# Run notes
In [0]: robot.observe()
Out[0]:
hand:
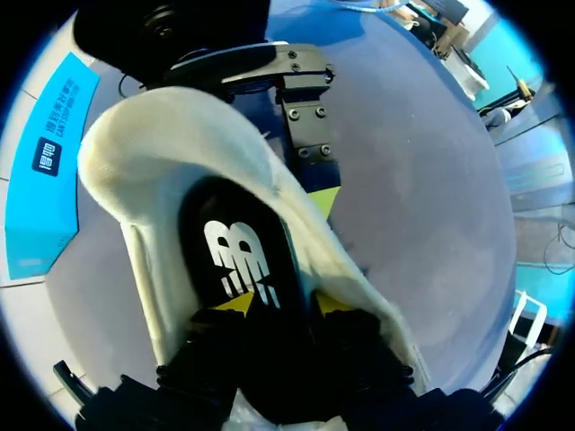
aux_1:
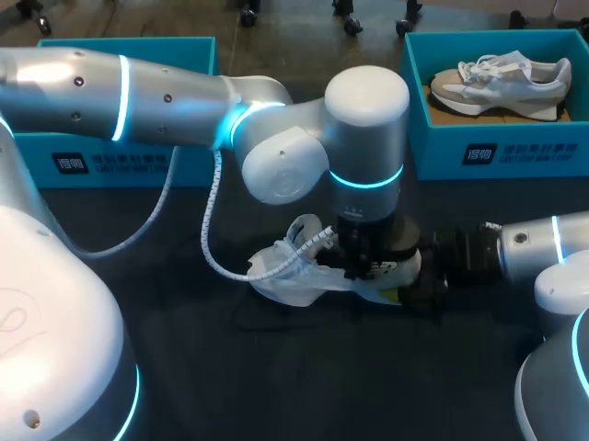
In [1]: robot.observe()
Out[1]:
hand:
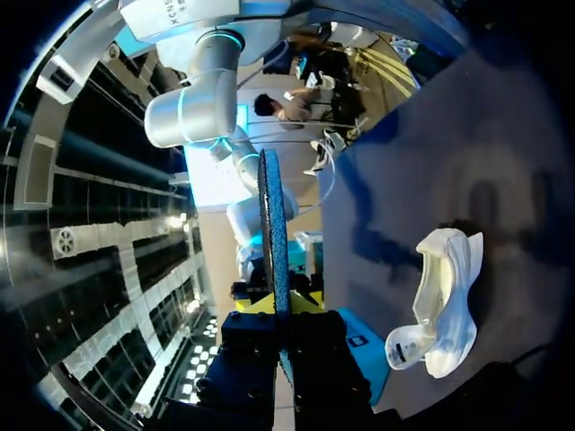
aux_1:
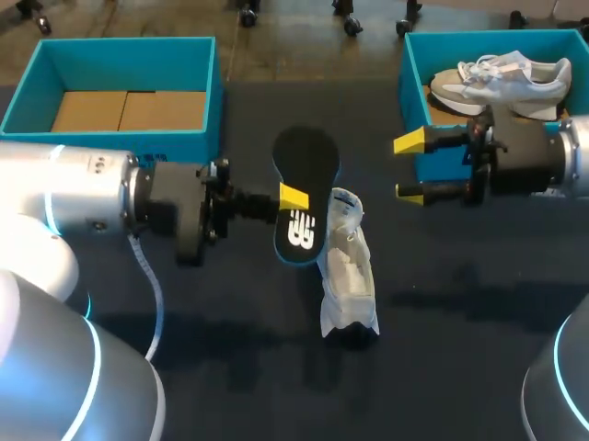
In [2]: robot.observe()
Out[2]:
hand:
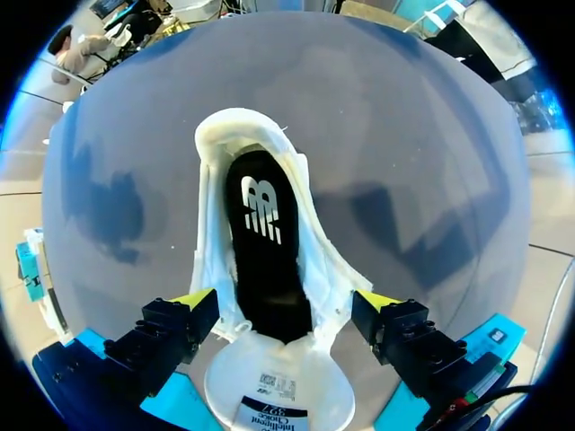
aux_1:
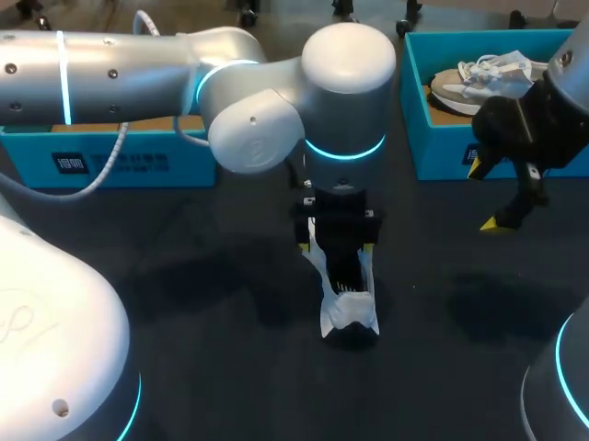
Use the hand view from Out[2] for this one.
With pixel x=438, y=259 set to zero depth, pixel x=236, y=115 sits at -5 inches.
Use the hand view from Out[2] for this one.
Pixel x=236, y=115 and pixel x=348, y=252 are 7 inches apart.
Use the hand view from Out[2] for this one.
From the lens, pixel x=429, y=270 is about 8 inches away.
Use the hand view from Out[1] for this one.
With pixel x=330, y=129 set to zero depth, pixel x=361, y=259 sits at -36 inches.
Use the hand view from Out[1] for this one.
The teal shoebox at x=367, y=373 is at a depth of 14 inches.
